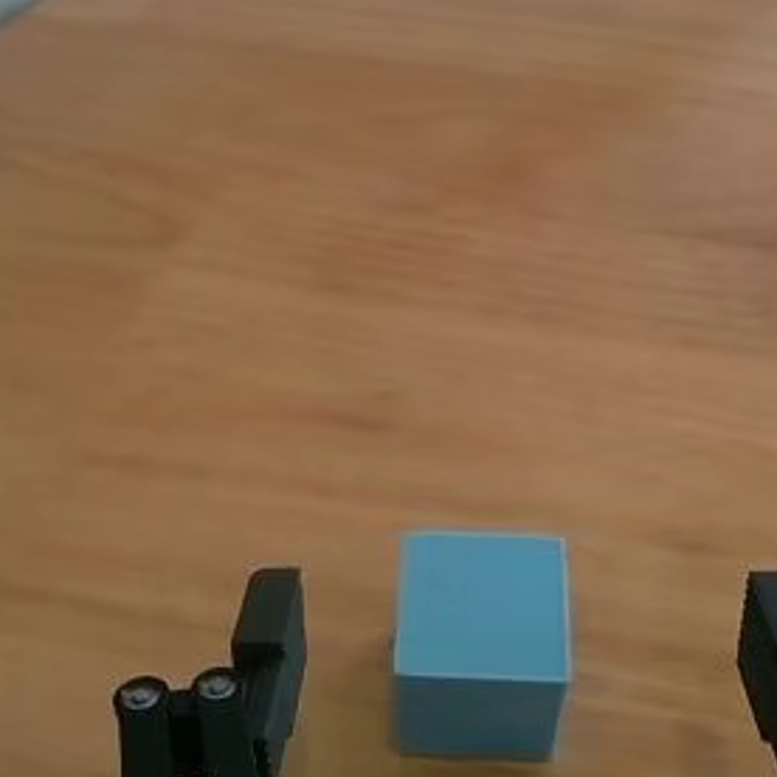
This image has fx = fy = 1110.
Measure the width of the light blue building block @ 482,648 from the image. Answer in inches.
=> 1.2 inches
